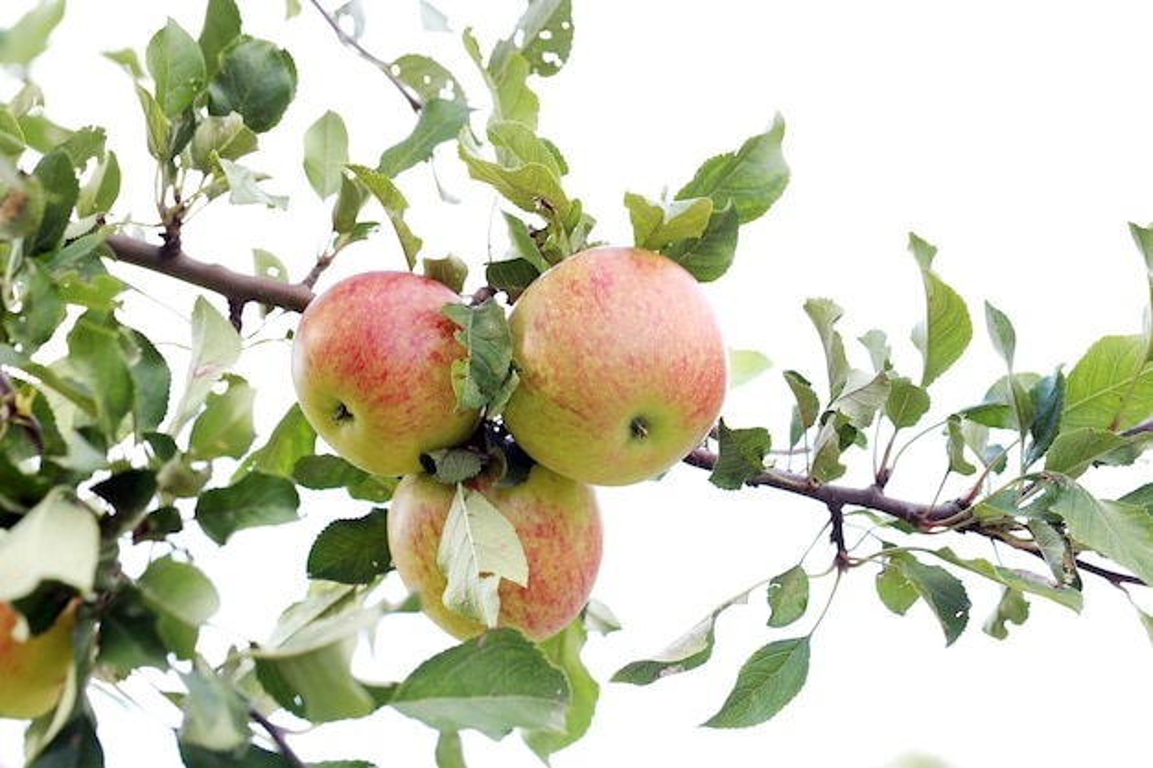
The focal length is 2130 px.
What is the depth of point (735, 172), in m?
0.77
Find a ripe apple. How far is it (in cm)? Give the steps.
Pixel: (616, 367)
Endpoints: (592, 483), (638, 249)
Apparent span = sqrt((638 - 592)**2 + (483 - 249)**2) = 238 px
Physical span ~ 8.1 cm
Distance = focal length * physical span / apparent span = 2130 * 8.1 / 238 = 72.5 cm
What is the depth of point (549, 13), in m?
0.83
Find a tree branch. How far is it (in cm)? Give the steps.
Pixel: (897, 511)
Endpoints: (684, 459), (1148, 584)
Apparent span = sqrt((1148 - 684)**2 + (584 - 459)**2) = 481 px
Physical span ~ 17.6 cm
Distance = focal length * physical span / apparent span = 2130 * 17.6 / 481 = 77.9 cm
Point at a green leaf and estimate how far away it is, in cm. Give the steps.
Pixel: (487, 687)
Endpoints: (396, 689), (570, 687)
Apparent span = sqrt((570 - 396)**2 + (689 - 687)**2) = 174 px
Physical span ~ 5.1 cm
Distance = focal length * physical span / apparent span = 2130 * 5.1 / 174 = 62.4 cm
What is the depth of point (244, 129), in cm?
77.3
